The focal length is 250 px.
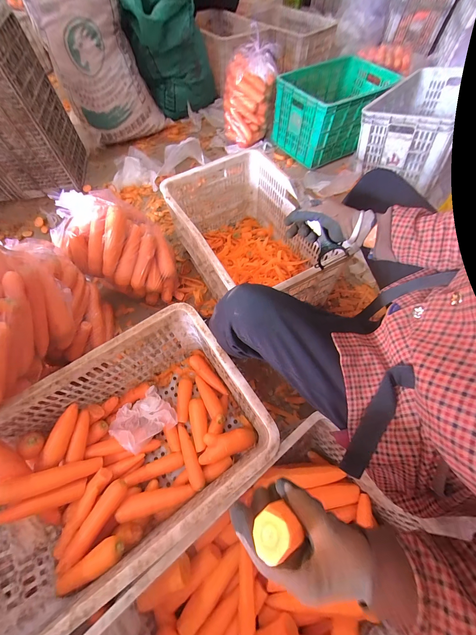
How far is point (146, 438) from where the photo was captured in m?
0.580

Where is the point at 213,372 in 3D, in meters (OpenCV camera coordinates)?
(-0.071, 0.157, 0.709)

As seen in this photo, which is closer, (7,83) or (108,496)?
(108,496)

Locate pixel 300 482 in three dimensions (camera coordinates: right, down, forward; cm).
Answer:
(13.6, 35.9, 53.9)

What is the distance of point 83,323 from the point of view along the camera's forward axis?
2.206 ft

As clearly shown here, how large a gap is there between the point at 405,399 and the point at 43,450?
70.6 centimetres

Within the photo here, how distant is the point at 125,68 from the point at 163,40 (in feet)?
0.705

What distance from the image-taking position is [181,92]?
1.315 metres

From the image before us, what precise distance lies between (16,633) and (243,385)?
506 mm

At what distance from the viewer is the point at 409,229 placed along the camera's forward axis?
1.313ft

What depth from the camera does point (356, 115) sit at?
107.3 centimetres

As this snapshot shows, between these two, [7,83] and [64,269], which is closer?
[64,269]

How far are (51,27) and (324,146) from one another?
4.070ft

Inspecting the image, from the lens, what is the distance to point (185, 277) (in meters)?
0.899

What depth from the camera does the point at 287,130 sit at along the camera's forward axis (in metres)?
1.193

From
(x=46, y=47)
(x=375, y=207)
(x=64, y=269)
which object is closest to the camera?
(x=375, y=207)

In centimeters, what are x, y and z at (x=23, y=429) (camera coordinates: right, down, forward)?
(-45.8, 23.9, 52.6)

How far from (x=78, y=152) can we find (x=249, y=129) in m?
0.840

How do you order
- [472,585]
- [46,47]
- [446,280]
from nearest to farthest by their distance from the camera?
[472,585], [446,280], [46,47]

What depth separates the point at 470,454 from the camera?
21.0 centimetres

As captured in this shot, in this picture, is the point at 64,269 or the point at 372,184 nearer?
the point at 372,184

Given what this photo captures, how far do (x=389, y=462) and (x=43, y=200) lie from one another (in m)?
1.549

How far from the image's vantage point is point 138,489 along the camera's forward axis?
575mm
